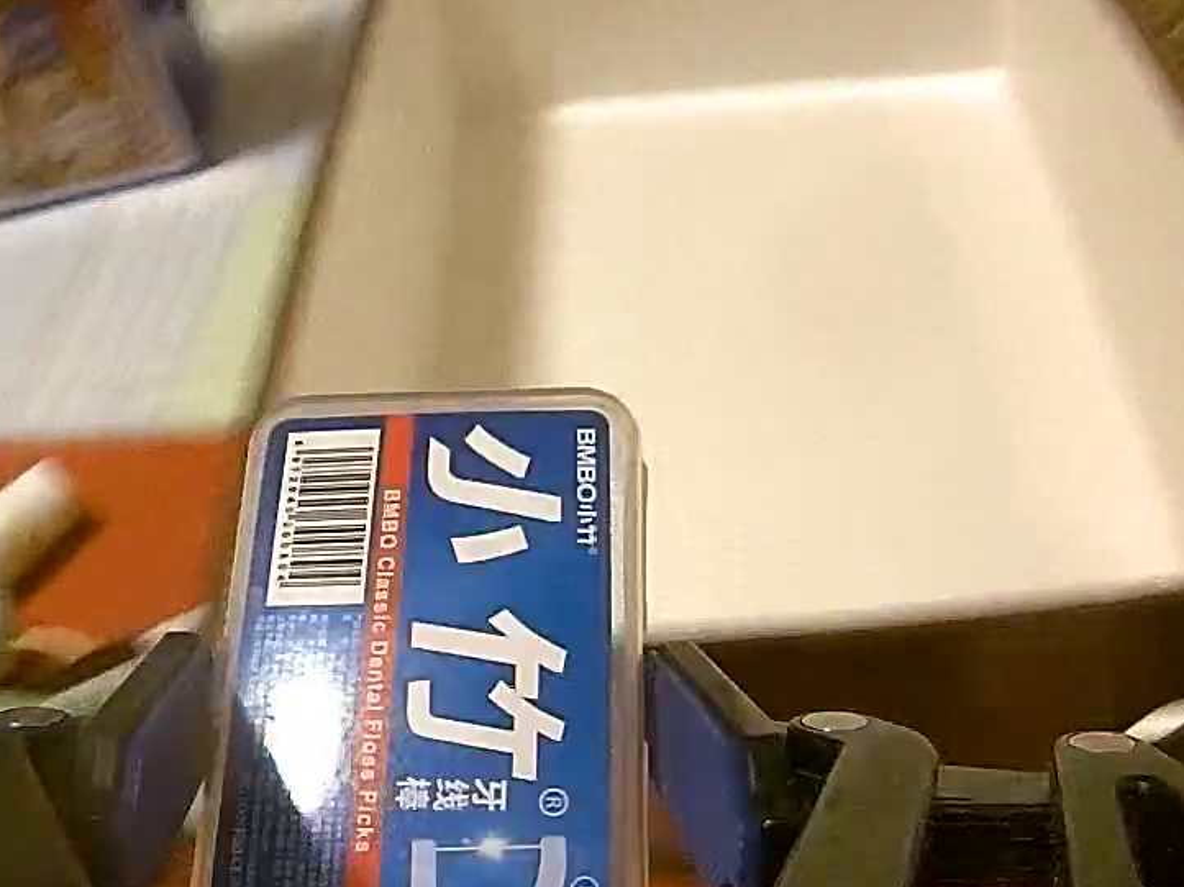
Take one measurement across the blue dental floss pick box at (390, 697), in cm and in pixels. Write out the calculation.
Actual size ≈ 4.5 cm
Edges: (223, 697), (642, 697)
Apparent size = 642 - 223 = 419 px
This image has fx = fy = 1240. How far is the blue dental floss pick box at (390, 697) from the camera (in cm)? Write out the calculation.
Distance = focal length × actual size / apparent size = 1240 × 4.5 / 419 = 13.3 cm
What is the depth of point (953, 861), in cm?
8.2
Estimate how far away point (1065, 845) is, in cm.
7.1
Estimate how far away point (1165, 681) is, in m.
0.21
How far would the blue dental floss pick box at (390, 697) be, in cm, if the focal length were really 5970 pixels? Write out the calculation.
Distance = focal length × actual size / apparent size = 5970 × 4.5 / 419 = 64.1 cm
